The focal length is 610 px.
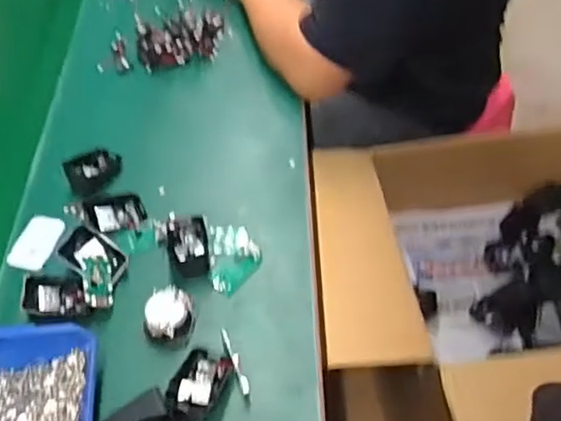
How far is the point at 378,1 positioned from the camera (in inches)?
29.61

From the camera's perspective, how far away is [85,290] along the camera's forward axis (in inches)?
24.47

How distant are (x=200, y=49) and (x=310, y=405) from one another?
0.54m

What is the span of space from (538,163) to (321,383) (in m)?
0.63

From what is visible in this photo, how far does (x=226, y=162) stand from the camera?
770 millimetres

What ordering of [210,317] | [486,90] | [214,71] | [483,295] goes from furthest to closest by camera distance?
1. [486,90]
2. [483,295]
3. [214,71]
4. [210,317]

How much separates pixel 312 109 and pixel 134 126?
0.32m

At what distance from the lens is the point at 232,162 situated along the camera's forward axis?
0.77 m

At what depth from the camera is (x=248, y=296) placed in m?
0.64

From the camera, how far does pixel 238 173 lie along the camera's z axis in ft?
2.48

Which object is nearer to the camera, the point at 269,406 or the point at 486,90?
the point at 269,406

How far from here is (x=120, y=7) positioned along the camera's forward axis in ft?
3.19

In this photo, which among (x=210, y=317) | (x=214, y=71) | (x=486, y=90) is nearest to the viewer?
(x=210, y=317)

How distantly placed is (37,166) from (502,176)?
0.73 metres

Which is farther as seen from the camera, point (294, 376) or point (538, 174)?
point (538, 174)

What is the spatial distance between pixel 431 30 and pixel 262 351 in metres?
0.52

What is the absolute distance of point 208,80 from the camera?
87.1 cm

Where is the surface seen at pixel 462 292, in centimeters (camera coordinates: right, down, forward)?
(28.7, 13.0, 97.6)

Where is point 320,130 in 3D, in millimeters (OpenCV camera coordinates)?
(66, -132, 1011)

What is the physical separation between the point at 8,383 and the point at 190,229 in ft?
0.78

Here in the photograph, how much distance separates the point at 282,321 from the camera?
0.62 m

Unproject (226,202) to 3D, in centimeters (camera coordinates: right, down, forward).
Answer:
(-6.4, -0.9, 72.1)

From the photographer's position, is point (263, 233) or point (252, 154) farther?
point (252, 154)
